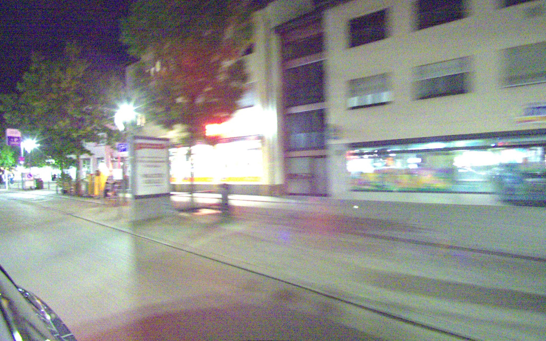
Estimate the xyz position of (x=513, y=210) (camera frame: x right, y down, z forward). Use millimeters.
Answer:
(7921, 1308, 9197)

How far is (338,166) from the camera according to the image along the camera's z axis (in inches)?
531

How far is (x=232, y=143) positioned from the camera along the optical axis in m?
16.8

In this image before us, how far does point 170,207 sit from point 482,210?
999 centimetres

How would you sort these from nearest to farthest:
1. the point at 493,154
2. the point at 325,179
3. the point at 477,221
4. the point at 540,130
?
the point at 477,221 < the point at 540,130 < the point at 493,154 < the point at 325,179

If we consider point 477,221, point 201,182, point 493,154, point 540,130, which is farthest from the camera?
point 201,182

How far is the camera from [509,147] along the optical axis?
36.1 ft

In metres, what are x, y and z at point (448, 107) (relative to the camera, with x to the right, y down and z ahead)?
(6.94, -2.33, 10.94)

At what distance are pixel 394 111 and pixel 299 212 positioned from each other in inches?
237

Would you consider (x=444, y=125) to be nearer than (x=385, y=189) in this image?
Yes

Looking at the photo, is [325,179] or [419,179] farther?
[325,179]

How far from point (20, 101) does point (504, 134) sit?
24872 millimetres

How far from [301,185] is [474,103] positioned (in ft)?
27.4

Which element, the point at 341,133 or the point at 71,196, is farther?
the point at 71,196

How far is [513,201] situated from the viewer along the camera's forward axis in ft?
35.9

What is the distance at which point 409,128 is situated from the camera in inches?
462

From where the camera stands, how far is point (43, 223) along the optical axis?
913 centimetres

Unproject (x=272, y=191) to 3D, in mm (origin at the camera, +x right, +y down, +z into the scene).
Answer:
(211, 1162, 15440)

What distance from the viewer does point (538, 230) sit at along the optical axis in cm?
647

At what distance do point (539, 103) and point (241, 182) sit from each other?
43.8 ft

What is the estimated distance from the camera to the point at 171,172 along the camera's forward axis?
9642 mm

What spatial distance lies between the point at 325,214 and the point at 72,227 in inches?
304

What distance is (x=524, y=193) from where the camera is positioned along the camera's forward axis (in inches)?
540
